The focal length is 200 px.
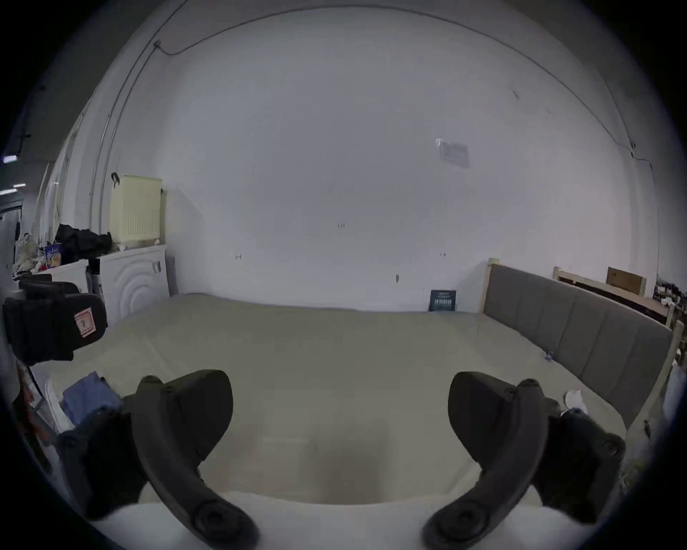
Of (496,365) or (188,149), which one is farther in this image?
(188,149)

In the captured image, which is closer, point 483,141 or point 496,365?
point 496,365

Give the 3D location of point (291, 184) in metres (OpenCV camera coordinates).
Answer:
(-0.299, -0.523, 1.068)

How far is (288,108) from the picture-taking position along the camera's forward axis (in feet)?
3.190

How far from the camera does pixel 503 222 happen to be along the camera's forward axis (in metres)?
1.032

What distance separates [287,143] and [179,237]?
1016 millimetres

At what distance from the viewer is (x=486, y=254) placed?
1078 millimetres

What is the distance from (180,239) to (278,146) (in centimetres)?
96.2

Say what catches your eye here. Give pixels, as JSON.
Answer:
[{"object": "grey headboard", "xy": [575, 334]}]

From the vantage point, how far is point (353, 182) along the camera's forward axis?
1053mm

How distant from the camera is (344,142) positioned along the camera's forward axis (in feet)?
3.311

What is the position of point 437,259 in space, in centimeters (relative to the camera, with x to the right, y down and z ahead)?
(54.8, -9.4, 110.5)

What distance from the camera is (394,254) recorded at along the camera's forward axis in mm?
1113

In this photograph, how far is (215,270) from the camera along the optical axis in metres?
1.181

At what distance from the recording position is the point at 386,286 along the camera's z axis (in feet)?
3.756

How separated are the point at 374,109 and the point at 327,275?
105.9 centimetres

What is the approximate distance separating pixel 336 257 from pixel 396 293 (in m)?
0.401

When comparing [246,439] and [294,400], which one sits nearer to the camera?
[246,439]
